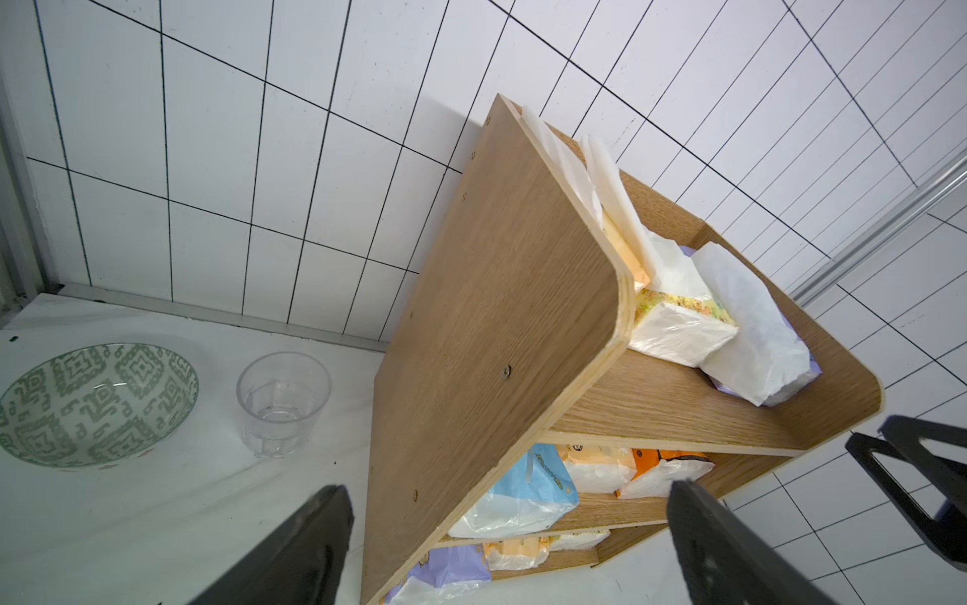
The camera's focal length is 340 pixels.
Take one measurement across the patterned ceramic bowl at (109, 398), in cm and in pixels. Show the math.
Physical size ≈ 10.3 cm
Edges: (98, 345), (100, 464)
Apparent size = sqrt((100 - 98)^2 + (464 - 345)^2) = 119 px
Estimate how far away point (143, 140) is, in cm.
34.5
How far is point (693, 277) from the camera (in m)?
0.254
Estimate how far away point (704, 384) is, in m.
0.289
